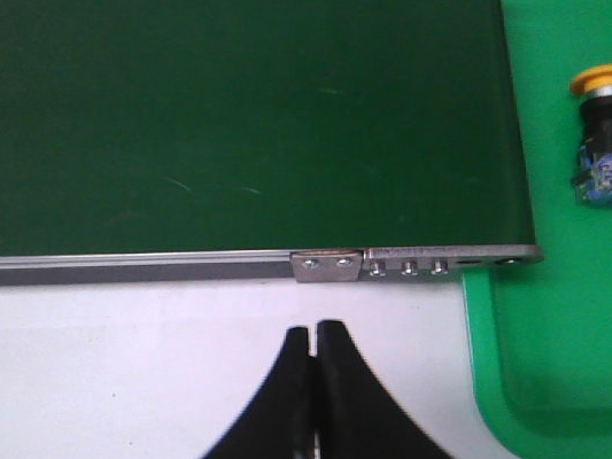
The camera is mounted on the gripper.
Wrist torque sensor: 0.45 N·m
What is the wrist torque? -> 0.45 N·m
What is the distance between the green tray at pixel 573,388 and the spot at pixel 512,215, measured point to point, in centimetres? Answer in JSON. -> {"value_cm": 11}
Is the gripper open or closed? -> Closed
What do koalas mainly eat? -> Koalas mainly eat eucalyptus leaves.
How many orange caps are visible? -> One
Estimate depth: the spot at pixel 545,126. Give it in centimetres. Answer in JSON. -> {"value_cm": 34}
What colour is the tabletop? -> White
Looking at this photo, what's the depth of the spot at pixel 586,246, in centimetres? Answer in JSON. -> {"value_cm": 32}
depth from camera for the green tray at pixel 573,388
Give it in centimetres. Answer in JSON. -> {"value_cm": 30}
